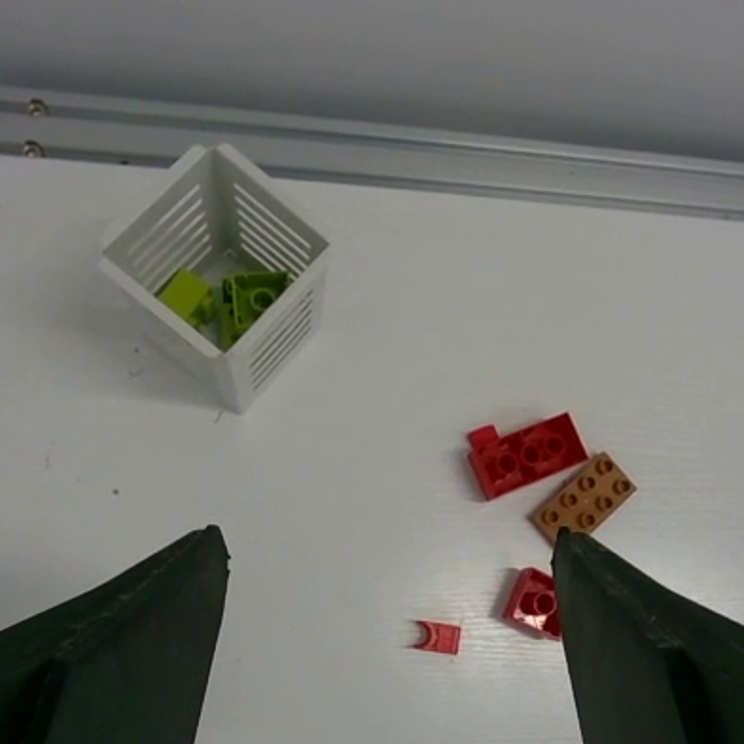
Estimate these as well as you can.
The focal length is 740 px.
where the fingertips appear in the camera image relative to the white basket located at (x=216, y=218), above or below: below
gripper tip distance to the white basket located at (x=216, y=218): 32 centimeters
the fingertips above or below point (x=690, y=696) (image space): above
